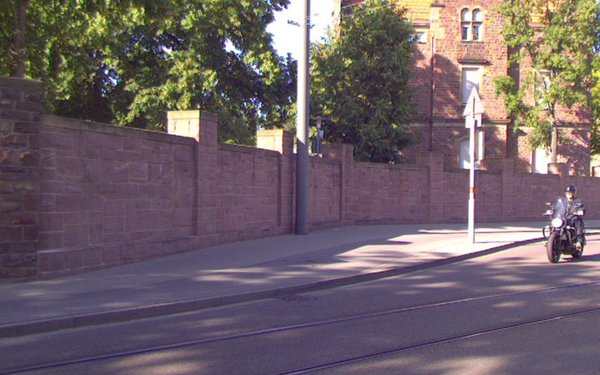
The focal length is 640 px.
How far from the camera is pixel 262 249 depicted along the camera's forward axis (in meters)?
12.7

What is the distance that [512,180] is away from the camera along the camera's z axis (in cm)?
2816

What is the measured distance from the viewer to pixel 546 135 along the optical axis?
1552 inches

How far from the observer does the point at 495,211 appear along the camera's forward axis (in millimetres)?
27216

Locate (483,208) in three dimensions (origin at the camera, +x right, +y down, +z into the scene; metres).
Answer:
(7.76, 0.84, 26.76)

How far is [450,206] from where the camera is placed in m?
25.4

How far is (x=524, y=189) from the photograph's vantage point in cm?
2887

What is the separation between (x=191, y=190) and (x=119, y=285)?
4.49m

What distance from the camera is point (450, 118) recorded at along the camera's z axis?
4325 cm

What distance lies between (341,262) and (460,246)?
14.5 feet

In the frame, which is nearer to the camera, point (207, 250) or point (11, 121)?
point (11, 121)

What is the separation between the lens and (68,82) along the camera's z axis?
33.2 meters

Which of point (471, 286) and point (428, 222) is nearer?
point (471, 286)

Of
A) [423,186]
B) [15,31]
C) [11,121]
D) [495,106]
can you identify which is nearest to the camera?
[11,121]

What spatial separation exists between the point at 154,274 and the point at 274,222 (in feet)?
23.4

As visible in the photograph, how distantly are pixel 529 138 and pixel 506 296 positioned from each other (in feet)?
115

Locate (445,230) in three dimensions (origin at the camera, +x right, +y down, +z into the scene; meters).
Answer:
(4.35, 1.24, 18.93)

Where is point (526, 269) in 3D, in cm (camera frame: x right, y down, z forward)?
(418, 145, 1165)

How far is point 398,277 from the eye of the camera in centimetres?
1053

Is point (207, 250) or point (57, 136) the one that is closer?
point (57, 136)

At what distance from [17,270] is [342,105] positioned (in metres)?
18.4

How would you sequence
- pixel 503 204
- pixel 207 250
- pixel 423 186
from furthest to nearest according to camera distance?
pixel 503 204 → pixel 423 186 → pixel 207 250

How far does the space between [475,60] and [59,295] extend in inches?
1560
